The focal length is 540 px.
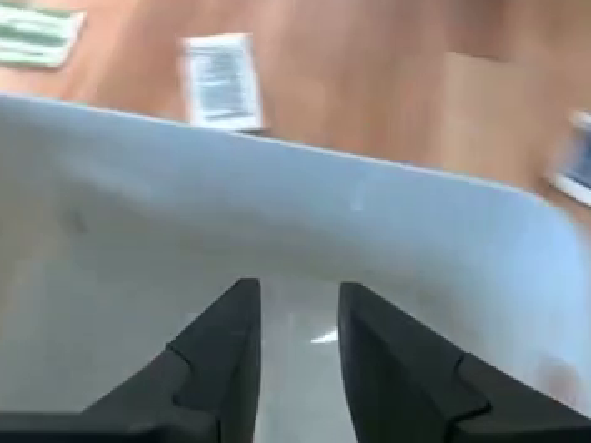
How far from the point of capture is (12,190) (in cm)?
18.0

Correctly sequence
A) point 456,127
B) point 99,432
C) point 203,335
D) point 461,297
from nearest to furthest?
1. point 99,432
2. point 203,335
3. point 461,297
4. point 456,127

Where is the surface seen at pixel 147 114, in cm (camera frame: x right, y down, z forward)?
(-7.1, -5.1, 25.2)

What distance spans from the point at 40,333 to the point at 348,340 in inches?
5.81

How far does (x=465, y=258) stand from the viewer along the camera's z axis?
0.619 ft

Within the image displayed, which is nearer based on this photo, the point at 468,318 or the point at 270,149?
the point at 270,149

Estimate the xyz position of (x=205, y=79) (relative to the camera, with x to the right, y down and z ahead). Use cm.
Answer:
(-4.5, -7.0, 26.3)

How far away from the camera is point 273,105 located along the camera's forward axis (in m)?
0.260

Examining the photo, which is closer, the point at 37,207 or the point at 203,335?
the point at 203,335

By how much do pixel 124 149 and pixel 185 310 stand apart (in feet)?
0.226

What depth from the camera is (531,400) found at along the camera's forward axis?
0.211 ft

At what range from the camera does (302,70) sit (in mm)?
272

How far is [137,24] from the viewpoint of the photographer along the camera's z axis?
0.278 meters

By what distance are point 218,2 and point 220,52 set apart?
37mm

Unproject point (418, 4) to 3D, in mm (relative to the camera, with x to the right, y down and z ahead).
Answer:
(68, -120, 301)

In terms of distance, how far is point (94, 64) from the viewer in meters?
0.263

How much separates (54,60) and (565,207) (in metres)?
0.253

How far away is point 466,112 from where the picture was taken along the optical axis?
0.882 feet

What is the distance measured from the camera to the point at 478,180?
0.154 metres

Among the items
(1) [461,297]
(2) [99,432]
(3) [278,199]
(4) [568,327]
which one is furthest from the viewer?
(1) [461,297]

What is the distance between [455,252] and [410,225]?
0.021 meters

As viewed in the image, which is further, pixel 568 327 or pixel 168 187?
pixel 168 187

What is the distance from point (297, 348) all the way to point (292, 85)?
13.2 cm
